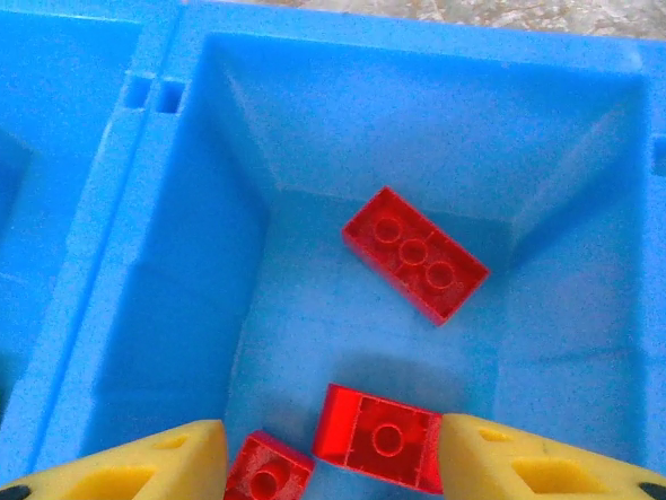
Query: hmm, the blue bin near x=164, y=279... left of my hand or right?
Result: left
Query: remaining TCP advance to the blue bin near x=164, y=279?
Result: 54 millimeters
